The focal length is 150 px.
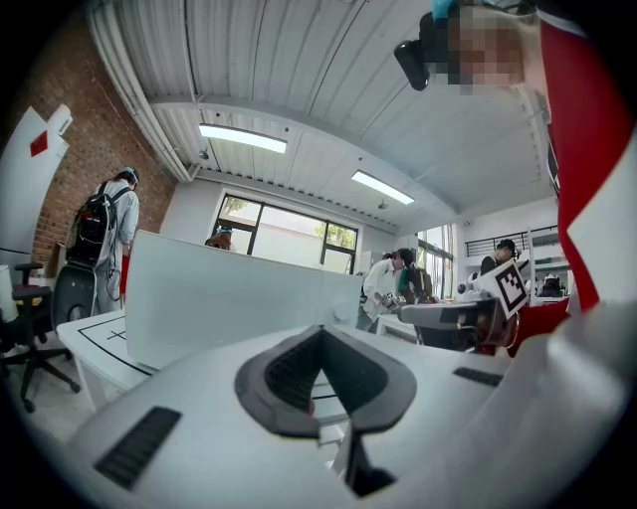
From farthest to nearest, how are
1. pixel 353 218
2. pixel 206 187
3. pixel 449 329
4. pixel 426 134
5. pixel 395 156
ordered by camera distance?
pixel 353 218 > pixel 206 187 > pixel 395 156 > pixel 426 134 > pixel 449 329

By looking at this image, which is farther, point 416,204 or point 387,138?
point 416,204

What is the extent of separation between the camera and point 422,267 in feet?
16.070

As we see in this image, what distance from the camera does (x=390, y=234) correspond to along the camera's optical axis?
428.9cm

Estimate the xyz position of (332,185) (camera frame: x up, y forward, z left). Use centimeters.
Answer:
(137.7, 284.7, -27.0)

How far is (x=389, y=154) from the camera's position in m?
1.817

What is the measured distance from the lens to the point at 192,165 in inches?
90.88

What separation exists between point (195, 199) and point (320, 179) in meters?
2.612

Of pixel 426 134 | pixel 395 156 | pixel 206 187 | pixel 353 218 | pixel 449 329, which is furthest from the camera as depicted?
pixel 353 218

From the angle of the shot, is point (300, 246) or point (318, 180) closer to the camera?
point (318, 180)

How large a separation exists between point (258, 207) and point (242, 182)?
65.2 centimetres

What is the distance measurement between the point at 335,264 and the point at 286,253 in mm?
1301

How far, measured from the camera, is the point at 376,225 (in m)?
3.977

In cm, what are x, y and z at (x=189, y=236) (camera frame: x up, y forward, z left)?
(35.1, 239.8, 254.2)

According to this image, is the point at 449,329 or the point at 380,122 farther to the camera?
the point at 380,122

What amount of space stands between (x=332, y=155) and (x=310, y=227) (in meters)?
1.850

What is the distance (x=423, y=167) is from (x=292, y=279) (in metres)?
2.682

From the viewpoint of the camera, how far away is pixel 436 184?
6.944 feet

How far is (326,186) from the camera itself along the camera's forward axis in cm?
291.0

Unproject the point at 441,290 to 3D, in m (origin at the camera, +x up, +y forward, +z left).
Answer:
(-1.566, 5.248, -5.161)

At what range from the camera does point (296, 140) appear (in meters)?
1.858

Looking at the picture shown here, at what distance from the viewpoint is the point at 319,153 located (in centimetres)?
206.7

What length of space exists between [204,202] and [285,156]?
1912mm
